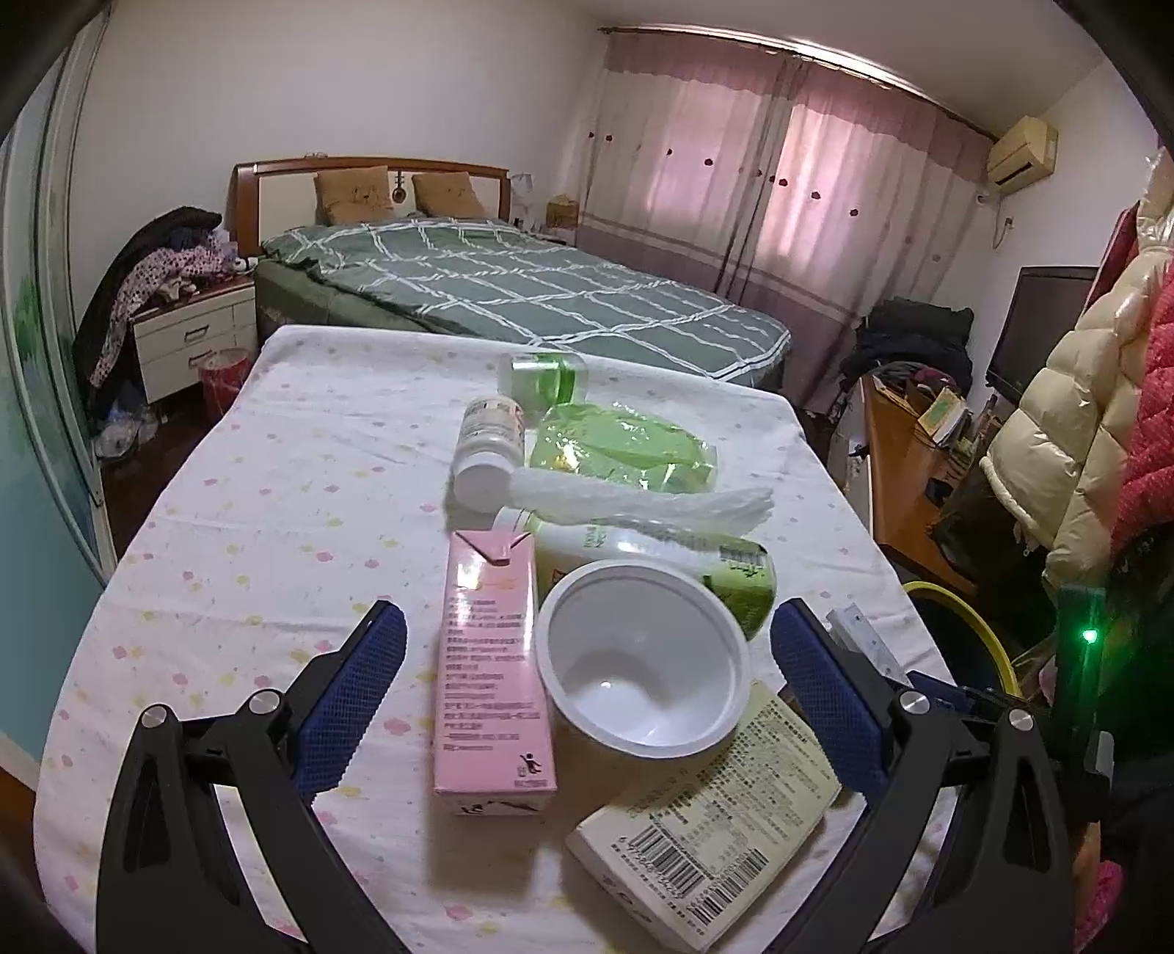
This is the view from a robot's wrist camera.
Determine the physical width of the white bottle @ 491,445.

about 4.5cm

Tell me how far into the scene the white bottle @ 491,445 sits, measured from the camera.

about 28.2cm

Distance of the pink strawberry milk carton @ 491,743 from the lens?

about 13.3cm

